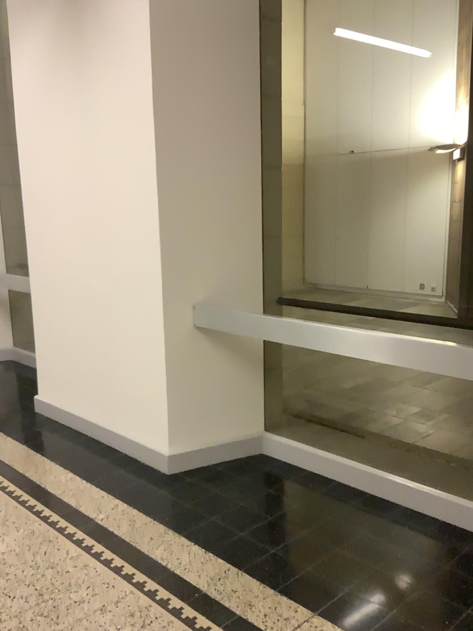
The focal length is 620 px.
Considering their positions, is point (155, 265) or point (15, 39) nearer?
point (155, 265)

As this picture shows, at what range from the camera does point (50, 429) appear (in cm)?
434

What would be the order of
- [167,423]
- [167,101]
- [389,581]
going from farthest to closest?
1. [167,423]
2. [167,101]
3. [389,581]

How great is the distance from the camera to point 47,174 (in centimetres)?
415

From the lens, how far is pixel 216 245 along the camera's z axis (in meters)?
3.52

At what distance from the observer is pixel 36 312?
446 centimetres

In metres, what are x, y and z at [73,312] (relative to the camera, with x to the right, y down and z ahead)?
(-1.08, -0.02, 4.16)

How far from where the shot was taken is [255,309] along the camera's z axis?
11.9 feet

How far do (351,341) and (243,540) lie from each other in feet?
3.34

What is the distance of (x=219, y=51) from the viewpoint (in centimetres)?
335

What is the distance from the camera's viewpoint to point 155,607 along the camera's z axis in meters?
2.35

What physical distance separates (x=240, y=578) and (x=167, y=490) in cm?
88

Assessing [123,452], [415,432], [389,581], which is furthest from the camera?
[415,432]

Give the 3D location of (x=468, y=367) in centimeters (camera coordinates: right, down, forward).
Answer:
(88, 20, 235)

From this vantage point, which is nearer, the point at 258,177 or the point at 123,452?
the point at 258,177

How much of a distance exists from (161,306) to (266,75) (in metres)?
1.40

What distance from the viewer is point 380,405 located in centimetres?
459

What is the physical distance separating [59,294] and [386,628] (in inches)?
117

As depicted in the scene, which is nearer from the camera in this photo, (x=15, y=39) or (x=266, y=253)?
(x=266, y=253)

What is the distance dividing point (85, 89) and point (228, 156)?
0.97 m

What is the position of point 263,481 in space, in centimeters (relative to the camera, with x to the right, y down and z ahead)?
(15, 91, 339)

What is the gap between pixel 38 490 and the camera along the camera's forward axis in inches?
132

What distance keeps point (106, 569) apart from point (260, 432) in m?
1.47
